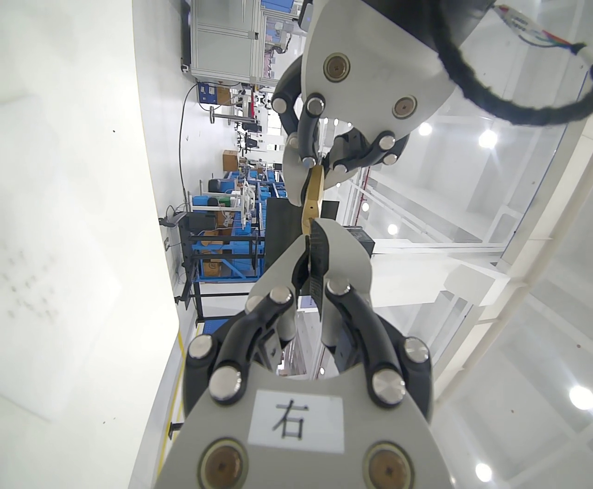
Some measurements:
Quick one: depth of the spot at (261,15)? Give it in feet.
Around 7.9ft.
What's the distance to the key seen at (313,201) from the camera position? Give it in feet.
Looks like 0.5ft.
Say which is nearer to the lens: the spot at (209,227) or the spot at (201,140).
Should be the spot at (209,227).
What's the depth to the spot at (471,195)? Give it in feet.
Estimated at 10.7ft.
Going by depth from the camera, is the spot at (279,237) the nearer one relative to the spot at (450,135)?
Yes.
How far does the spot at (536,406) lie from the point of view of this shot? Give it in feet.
That's 7.2ft.
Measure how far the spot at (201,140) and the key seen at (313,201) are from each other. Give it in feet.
My estimate is 13.4ft.
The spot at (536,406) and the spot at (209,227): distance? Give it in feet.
~13.6ft
